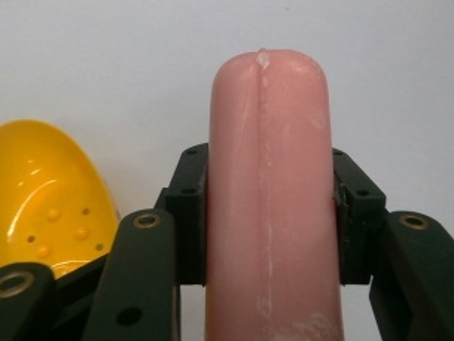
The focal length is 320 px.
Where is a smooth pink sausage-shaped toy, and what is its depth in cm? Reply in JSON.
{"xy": [273, 276], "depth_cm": 7.2}
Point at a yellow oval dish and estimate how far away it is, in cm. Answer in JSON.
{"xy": [32, 212], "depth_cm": 18.2}
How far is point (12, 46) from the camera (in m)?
0.261
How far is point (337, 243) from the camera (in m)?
0.081
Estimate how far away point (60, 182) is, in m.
0.188
